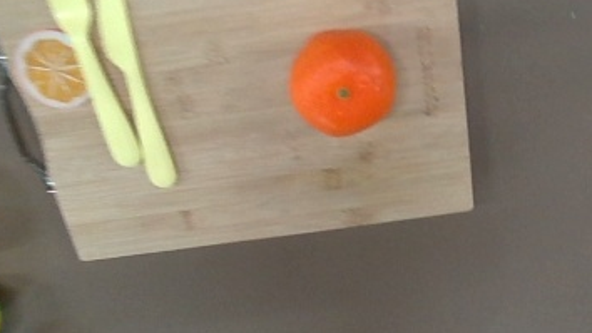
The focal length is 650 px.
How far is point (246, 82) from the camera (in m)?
0.483
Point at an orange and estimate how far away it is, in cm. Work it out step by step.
Location: (343, 82)
Edges: (290, 82), (395, 82)
Size in the image = 395 − 290 = 105 px
Physical size ≈ 7.1 cm
Depth = focal length × physical size ÷ size in the image = 650 × 7.1 ÷ 105 = 44.0 cm
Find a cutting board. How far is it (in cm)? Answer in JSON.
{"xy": [224, 2], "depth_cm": 45.9}
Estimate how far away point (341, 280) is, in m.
0.567
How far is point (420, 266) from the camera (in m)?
0.565
